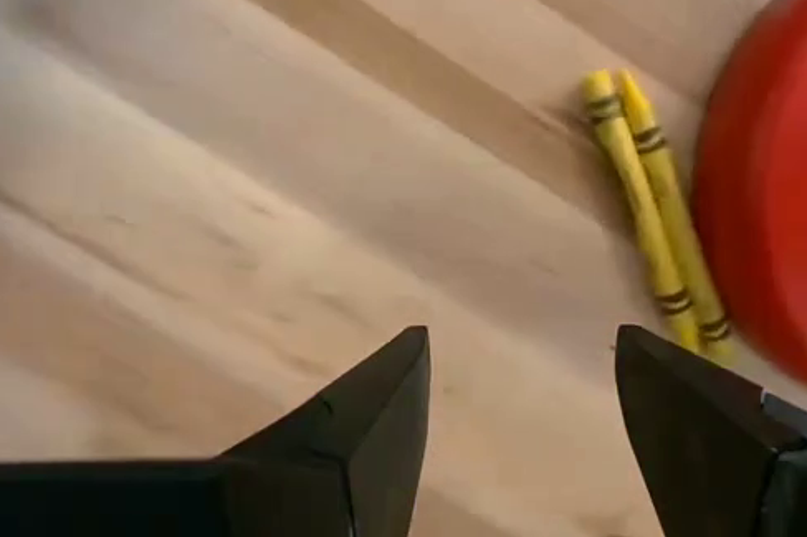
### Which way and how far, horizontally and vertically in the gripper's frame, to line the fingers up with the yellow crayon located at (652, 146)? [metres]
0.041 meters right / 0.030 meters up

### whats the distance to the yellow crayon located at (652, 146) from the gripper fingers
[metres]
~0.085 meters

